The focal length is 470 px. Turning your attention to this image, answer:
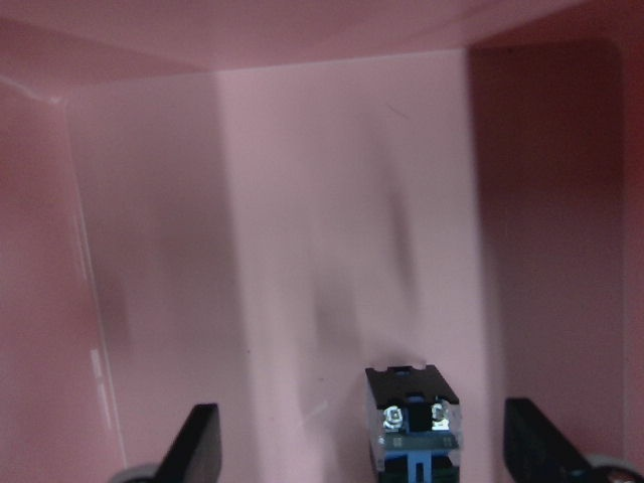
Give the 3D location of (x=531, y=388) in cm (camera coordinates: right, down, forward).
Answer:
(8.8, 6.2, 19.8)

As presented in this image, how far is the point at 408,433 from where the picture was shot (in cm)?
16.3

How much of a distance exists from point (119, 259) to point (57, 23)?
0.286ft

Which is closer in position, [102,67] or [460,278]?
[102,67]

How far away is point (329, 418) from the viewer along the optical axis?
19.7 centimetres

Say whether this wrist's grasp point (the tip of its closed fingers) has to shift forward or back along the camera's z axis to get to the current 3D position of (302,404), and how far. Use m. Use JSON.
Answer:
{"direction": "forward", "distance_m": 0.035}

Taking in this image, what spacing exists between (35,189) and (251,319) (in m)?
0.090

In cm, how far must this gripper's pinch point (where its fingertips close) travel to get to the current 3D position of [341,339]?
3.7

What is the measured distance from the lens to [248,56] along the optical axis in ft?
0.548

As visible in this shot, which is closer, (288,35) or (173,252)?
(288,35)

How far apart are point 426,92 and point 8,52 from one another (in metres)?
0.140

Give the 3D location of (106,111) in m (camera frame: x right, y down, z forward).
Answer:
(-0.082, -0.050, 0.176)

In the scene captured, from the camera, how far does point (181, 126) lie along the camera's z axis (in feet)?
0.586

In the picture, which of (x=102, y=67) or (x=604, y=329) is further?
(x=604, y=329)

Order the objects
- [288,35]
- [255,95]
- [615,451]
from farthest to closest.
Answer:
[615,451] → [255,95] → [288,35]

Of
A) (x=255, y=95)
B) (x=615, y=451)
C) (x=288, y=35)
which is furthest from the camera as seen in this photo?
(x=615, y=451)

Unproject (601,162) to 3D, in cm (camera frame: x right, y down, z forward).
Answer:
(11.1, -3.2, 18.6)

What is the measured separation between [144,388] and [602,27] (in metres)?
0.225

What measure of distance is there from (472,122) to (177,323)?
0.464 ft

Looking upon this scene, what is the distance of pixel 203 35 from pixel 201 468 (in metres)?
0.127

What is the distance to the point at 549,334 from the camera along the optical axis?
0.639 feet

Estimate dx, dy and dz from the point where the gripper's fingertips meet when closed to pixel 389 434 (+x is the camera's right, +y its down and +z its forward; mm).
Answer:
(11, 9, 3)

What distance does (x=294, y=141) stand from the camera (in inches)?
7.15

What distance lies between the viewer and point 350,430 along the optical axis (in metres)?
0.198

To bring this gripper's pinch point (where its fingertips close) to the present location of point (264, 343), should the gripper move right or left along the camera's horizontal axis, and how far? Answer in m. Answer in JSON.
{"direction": "left", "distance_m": 0.036}

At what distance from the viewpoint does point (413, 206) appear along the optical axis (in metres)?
0.186

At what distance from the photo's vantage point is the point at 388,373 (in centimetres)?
18.9
